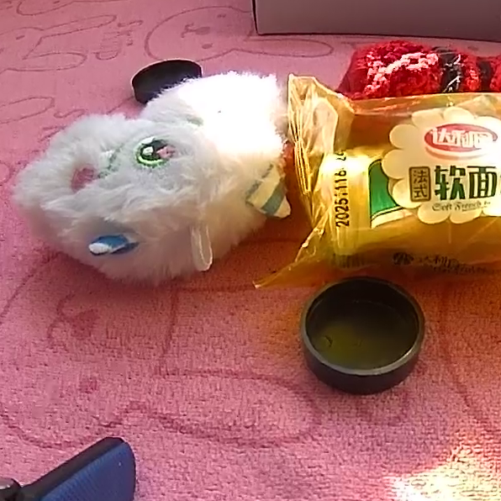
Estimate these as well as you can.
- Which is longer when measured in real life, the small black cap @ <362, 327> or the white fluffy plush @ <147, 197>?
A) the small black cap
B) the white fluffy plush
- B) the white fluffy plush
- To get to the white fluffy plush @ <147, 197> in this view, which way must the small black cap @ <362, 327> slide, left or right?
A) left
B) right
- A) left
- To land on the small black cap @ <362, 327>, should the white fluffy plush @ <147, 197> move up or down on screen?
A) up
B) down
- B) down
